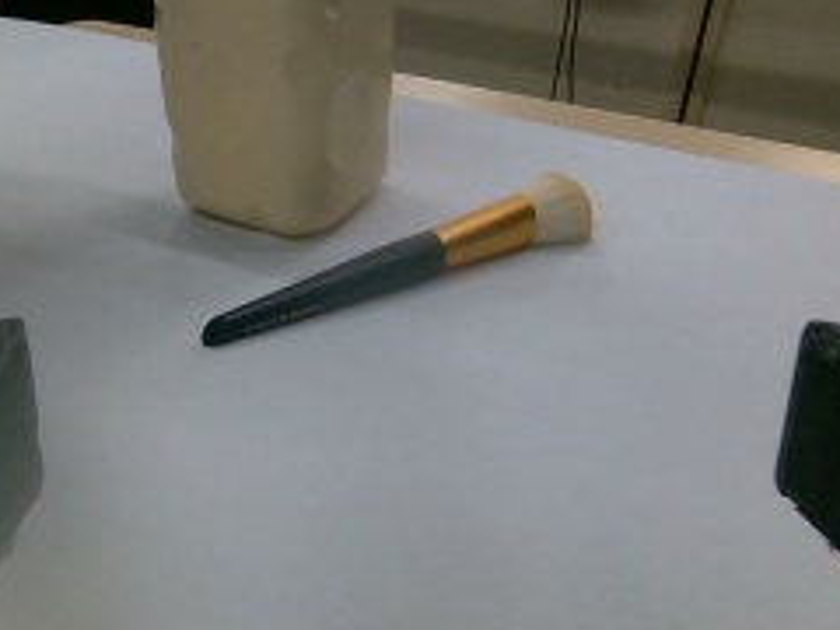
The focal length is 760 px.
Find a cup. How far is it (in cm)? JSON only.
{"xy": [271, 29], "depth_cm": 27.6}
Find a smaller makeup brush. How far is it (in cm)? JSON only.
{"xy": [544, 215], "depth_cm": 31.5}
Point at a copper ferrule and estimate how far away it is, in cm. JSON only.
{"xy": [491, 232], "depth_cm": 30.7}
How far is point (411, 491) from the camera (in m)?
0.214
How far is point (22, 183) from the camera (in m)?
0.382
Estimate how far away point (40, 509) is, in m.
0.211
